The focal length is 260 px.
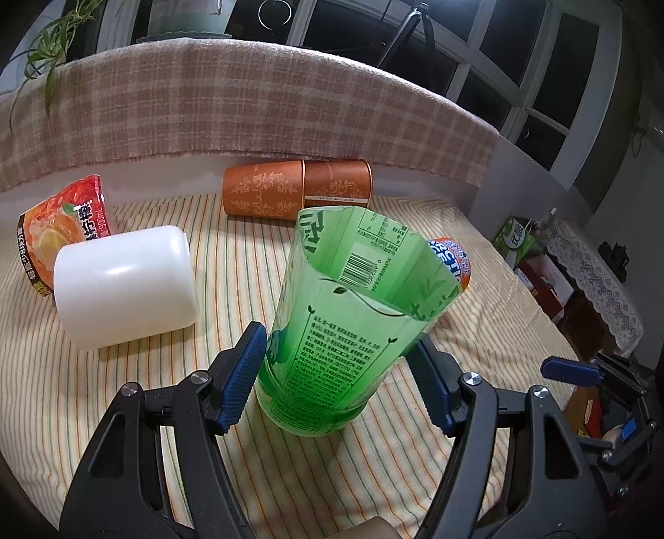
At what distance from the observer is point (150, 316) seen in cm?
12.2

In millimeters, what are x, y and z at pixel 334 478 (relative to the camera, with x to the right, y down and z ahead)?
(1, 133, 116)

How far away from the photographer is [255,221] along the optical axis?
275 millimetres

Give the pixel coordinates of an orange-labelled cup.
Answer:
(62, 228)

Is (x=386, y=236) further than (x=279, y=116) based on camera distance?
No

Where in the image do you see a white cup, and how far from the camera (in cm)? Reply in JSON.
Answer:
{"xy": [124, 286], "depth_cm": 10.8}

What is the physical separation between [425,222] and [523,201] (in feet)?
1.736

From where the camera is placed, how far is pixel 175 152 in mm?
224

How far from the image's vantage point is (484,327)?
247 millimetres

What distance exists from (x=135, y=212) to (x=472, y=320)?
406 millimetres

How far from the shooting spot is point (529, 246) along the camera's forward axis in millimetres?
588

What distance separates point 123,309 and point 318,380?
4.64 inches

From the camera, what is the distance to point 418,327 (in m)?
0.071

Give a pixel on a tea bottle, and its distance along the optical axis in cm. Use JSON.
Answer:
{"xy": [332, 331], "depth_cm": 7.3}

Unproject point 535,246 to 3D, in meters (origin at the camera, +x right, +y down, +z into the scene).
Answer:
(0.642, -0.055, 0.623)

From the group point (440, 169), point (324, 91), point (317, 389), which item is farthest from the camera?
point (440, 169)

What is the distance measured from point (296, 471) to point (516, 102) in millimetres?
2095

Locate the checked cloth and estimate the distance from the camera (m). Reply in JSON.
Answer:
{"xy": [257, 108], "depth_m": 0.230}

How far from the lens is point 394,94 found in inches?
10.67

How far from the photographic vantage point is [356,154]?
12.72 inches

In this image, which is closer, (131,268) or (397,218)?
(131,268)
